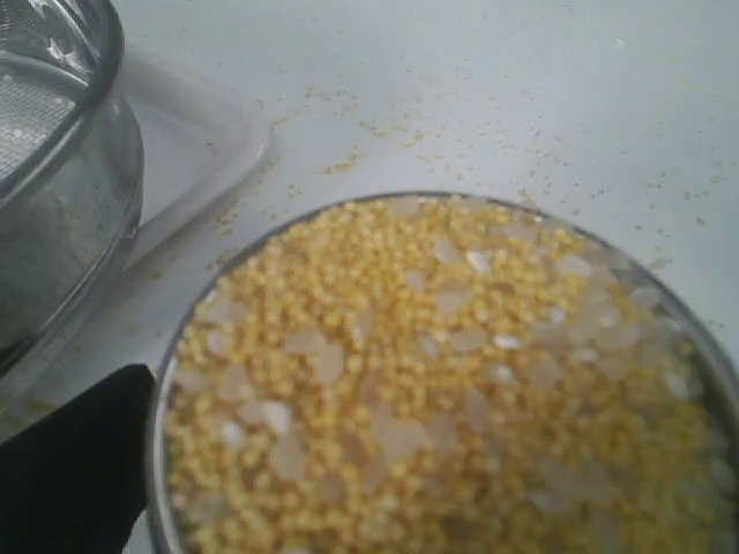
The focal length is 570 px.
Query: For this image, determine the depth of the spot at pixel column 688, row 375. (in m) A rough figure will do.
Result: Maybe 0.07 metres.
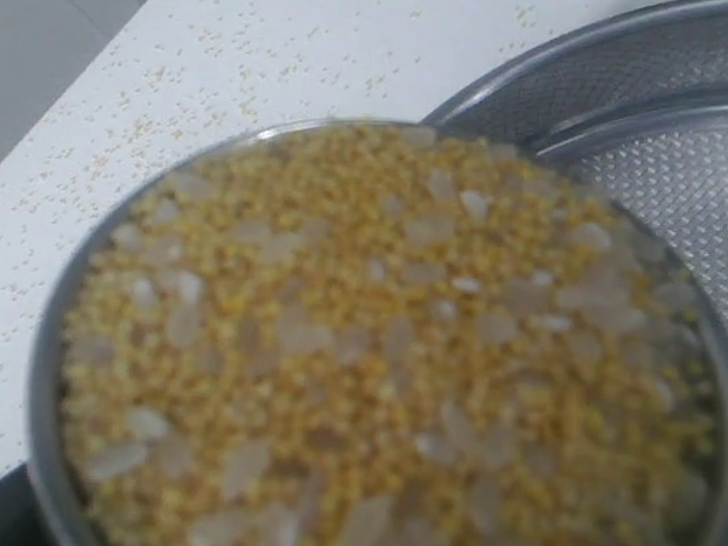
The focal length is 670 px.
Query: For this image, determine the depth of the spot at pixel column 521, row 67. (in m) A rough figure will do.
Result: Maybe 0.19 metres.
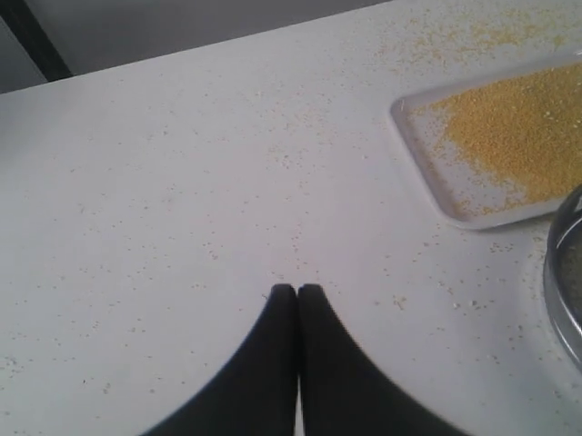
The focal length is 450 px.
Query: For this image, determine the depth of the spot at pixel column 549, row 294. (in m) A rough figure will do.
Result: Maybe 0.31 metres.
